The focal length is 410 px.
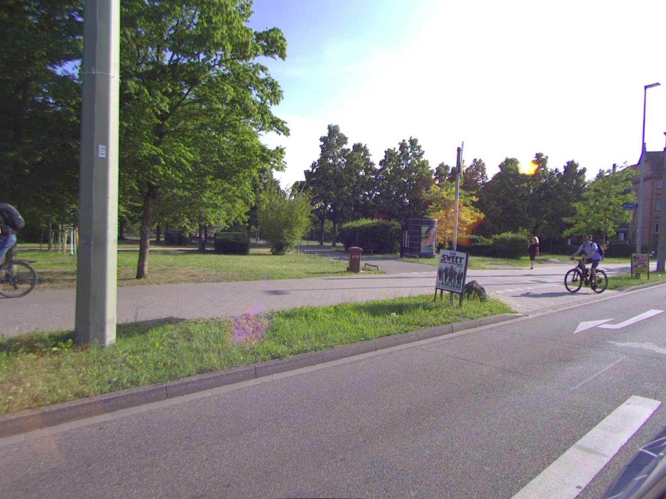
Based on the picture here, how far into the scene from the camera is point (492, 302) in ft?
31.6

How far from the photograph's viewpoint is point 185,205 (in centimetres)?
1169

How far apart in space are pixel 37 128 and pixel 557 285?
51.1 feet

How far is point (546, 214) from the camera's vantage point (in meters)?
53.2

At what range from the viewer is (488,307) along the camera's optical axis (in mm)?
9032

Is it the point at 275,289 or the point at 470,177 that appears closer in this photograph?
the point at 275,289

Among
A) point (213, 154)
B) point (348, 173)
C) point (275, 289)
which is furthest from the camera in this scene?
point (348, 173)

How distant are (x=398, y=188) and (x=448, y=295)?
4154 centimetres

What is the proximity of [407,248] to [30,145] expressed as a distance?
2330cm

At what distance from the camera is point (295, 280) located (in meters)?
11.8

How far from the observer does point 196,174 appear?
469 inches

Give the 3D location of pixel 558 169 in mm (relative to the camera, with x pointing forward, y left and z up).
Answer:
(55422, -29772, 10124)

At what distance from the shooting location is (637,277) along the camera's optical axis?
1839cm

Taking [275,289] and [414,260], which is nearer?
[275,289]

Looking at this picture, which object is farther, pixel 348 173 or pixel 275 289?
pixel 348 173

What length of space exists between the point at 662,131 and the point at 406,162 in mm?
27887

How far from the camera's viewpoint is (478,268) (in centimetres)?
2011

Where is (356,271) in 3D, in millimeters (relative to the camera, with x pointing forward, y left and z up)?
(15241, -836, -783)

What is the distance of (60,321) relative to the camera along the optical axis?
584cm

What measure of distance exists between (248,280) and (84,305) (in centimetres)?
651

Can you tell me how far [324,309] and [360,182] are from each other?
43381mm

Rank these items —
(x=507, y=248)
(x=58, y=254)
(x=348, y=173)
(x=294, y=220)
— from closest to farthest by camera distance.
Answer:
(x=58, y=254) → (x=294, y=220) → (x=507, y=248) → (x=348, y=173)

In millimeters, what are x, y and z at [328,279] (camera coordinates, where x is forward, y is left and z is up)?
(12328, 133, -861)
